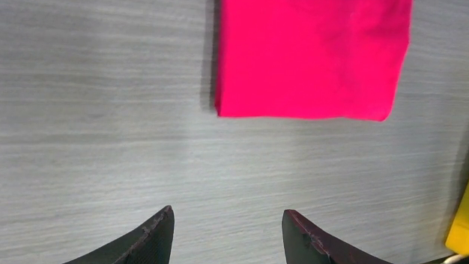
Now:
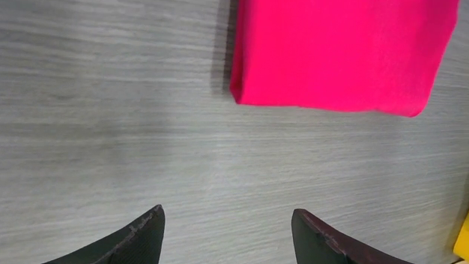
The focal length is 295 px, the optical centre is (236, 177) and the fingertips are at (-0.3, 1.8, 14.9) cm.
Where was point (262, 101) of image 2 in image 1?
[237, 114]
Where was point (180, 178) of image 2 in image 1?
[179, 172]
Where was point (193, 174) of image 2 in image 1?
[189, 169]
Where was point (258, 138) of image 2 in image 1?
[241, 141]
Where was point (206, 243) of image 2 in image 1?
[202, 223]
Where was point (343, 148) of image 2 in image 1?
[318, 148]
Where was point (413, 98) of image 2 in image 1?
[377, 106]
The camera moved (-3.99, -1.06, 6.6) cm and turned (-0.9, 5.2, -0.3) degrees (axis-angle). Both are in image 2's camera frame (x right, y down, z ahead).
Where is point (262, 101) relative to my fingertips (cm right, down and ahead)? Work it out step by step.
Same point in image 1: (237, 114)
Lens distortion: small
Without the rotation = (237, 114) rotated by (0.9, -5.2, 0.3) degrees = (210, 109)
Shift in x = 210 - 262 = -52 px
Pixels from centre = 210 - 236 = -26 px
Depth = (focal length * move right - pixels from centre * move ahead) / shift = (295 * (-3.99) - (-26) * 6.6) / (-52) = (-1177.05 - (-171.6)) / (-52) = -1005.45 / (-52) = 19.3 cm
Right of the camera = (x - centre x) * depth / focal length = (262 - 236) * 19.3 / 295 = 1.7 cm
Down from the camera = (y - centre y) * depth / focal length = (101 - 177) * 19.3 / 295 = -5.0 cm
Offset = (right, down, depth) - fingertips = (1.7, -5.0, 19.3) - (-0.3, 1.8, 14.9) = (2.0, -6.8, 4.4) cm
Between the fingers? no
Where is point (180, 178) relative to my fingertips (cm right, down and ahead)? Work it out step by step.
Same point in image 1: (179, 172)
Lens distortion: small
Without the rotation = (179, 172) rotated by (0.9, -5.2, 0.3) degrees = (151, 167)
Shift in x = 151 - 180 = -29 px
Pixels from centre = 151 - 236 = -85 px
Depth = (focal length * move right - pixels from centre * move ahead) / shift = (295 * (-3.99) - (-85) * 6.6) / (-29) = (-1177.05 - (-561)) / (-29) = -616.05 / (-29) = 21.2 cm
Right of the camera = (x - centre x) * depth / focal length = (180 - 236) * 21.2 / 295 = -4.0 cm
Down from the camera = (y - centre y) * depth / focal length = (178 - 177) * 21.2 / 295 = 0.1 cm
Offset = (right, down, depth) - fingertips = (-4.0, 0.1, 21.2) - (-0.3, 1.8, 14.9) = (-3.7, -1.7, 6.3) cm
Between the fingers? no
